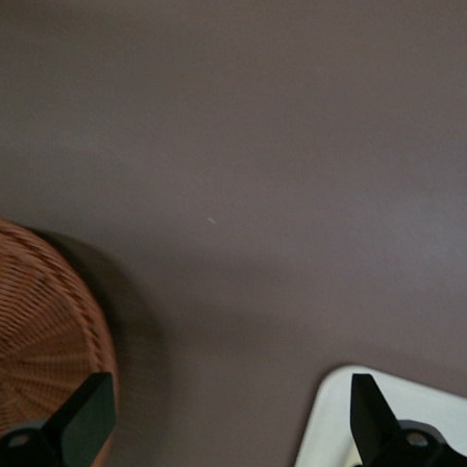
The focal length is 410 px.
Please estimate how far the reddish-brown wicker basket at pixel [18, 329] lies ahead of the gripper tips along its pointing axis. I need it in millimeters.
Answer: ~207 mm
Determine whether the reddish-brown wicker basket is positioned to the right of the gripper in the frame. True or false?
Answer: false
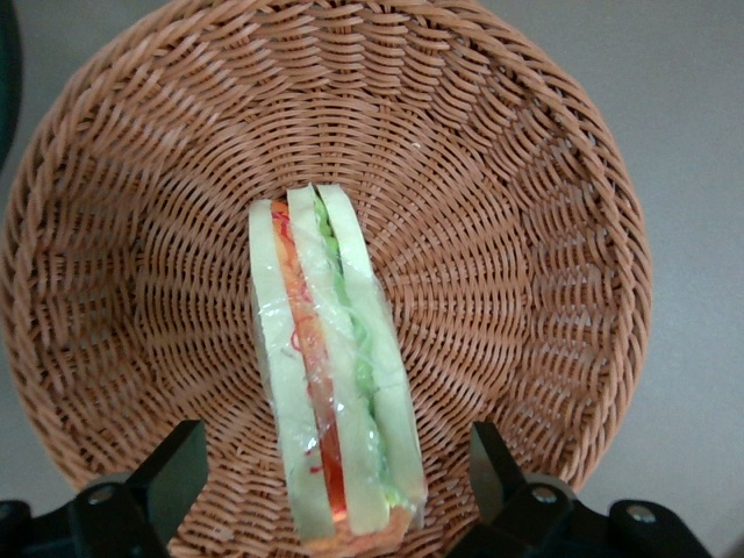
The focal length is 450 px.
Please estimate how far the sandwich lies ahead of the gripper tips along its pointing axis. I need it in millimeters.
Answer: ~11 mm
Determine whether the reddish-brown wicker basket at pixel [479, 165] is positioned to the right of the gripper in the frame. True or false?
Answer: true
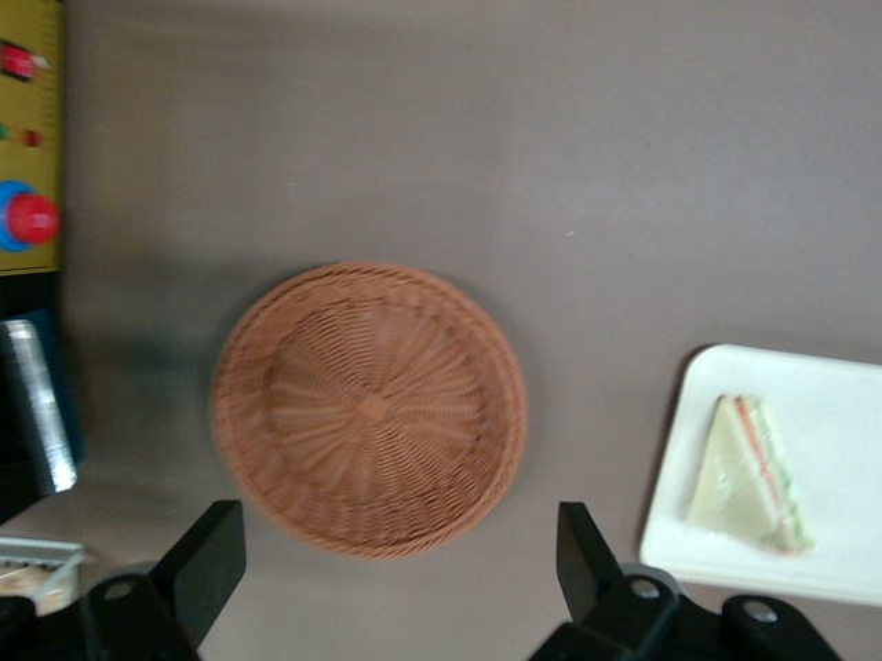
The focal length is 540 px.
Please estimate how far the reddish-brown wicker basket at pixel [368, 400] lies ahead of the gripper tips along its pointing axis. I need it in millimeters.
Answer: ~364 mm
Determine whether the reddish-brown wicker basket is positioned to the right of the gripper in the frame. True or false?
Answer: false
